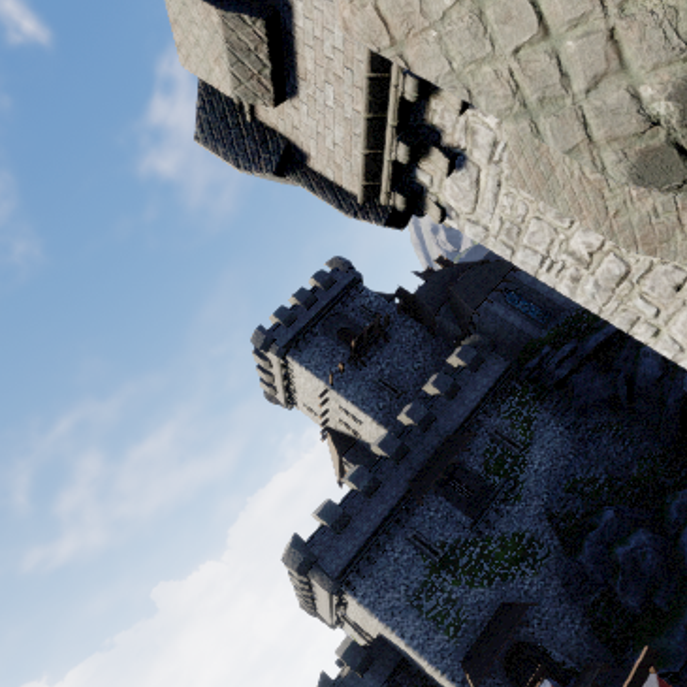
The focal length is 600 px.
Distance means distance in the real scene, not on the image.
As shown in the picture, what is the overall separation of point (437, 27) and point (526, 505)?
130 feet

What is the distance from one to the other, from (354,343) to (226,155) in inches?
1474

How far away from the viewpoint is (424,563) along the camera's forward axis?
36.1m

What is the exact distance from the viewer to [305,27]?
8221mm

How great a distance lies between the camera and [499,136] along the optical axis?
774 centimetres

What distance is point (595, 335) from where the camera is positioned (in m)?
42.2

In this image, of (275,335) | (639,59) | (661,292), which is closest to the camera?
(639,59)

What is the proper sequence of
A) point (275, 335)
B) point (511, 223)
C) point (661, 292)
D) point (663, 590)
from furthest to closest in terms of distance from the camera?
point (275, 335), point (663, 590), point (511, 223), point (661, 292)

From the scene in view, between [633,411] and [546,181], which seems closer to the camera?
[546,181]

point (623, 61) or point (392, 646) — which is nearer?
point (623, 61)

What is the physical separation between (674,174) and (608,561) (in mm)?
37669

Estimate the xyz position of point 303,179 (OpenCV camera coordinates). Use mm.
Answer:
(-646, -2690, 10309)

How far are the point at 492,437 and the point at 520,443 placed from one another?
191cm

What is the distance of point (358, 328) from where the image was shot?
52007 millimetres

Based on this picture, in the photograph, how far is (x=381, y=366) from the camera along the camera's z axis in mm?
49861

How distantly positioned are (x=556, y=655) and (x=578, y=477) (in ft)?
36.6

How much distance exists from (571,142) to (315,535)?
122ft

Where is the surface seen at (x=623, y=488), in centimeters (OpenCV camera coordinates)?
(1812, 945, 3798)

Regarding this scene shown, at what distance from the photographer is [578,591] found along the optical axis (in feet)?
115

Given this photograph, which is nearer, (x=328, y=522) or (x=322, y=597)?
(x=328, y=522)

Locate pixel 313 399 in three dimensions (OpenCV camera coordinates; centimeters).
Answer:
(-261, 521, 5339)

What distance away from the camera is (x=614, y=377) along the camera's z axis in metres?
41.4

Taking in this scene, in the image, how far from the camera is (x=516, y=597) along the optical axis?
35107 mm
